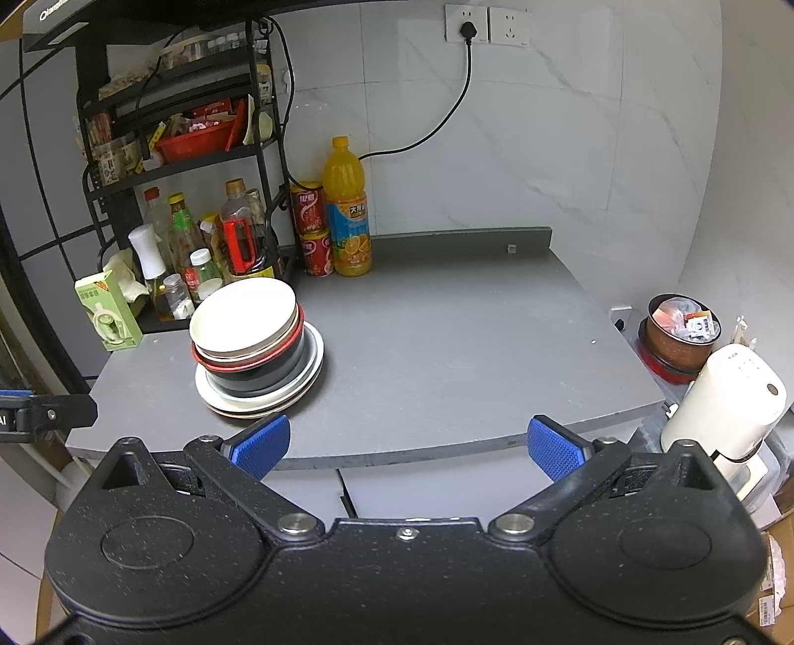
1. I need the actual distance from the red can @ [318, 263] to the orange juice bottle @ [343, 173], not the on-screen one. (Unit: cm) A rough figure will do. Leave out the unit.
20
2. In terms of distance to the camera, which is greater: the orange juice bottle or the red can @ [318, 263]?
red can
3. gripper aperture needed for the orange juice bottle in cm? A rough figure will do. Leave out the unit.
8
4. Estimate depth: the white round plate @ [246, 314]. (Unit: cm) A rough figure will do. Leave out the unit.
46
